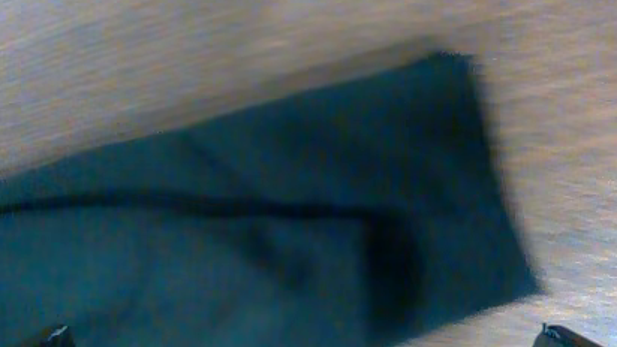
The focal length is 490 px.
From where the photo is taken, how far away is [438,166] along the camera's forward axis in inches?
5.91

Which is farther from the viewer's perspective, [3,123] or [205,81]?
[3,123]

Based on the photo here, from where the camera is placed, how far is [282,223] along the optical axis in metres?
0.165

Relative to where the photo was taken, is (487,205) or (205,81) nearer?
(487,205)

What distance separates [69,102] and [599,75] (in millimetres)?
193

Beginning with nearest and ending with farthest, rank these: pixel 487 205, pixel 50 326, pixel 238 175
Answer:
pixel 487 205
pixel 238 175
pixel 50 326

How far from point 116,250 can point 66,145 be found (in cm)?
5.1

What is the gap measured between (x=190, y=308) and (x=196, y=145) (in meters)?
0.059

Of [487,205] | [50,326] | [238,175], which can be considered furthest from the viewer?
[50,326]

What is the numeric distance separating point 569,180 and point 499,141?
22 millimetres

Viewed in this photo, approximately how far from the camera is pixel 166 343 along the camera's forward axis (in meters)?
0.176

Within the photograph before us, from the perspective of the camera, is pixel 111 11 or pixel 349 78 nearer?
pixel 349 78

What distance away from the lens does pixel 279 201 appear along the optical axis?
166mm

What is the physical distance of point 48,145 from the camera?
204mm

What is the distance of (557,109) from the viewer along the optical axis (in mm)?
141

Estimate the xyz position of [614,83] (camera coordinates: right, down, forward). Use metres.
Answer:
(0.086, -0.025, 0.136)

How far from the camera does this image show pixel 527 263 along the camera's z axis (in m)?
0.140

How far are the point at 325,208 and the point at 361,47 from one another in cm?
5.5

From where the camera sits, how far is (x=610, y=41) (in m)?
0.138

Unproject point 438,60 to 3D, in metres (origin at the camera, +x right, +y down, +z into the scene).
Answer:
(0.041, -0.035, 0.153)

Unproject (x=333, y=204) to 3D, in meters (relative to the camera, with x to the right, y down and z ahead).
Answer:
(0.008, 0.010, 0.160)

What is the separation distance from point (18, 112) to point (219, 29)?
10.3 centimetres

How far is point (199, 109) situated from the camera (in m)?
0.180
